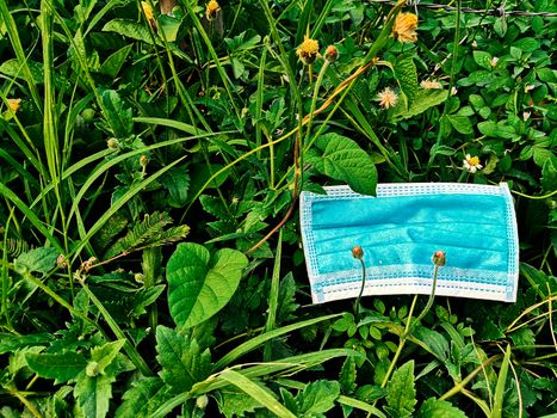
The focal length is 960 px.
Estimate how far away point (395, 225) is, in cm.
79.3
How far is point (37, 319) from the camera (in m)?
0.75
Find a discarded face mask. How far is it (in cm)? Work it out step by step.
Location: (412, 240)
Opposite edges: (302, 240), (517, 240)
Size in pixels = 517 - 302 = 215 px
Actual size ≈ 17.6 cm
Distance = focal length × actual size / size in pixels = 960 × 17.6 / 215 = 78.6 cm
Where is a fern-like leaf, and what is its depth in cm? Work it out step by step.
Location: (148, 234)
Opposite edges: (104, 256), (187, 226)
Size in pixels = √((187 - 104)² + (256 - 226)²) = 88 px
Actual size ≈ 7.1 cm
Distance = focal length × actual size / size in pixels = 960 × 7.1 / 88 = 77.5 cm
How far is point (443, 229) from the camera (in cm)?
78.6
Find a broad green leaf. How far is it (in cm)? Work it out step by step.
Location: (202, 282)
Opposite edges: (172, 317), (229, 249)
Size in pixels = √((229 - 172)² + (317 - 249)²) = 89 px
Actual size ≈ 6.5 cm
Distance = focal length × actual size / size in pixels = 960 × 6.5 / 89 = 70.1 cm
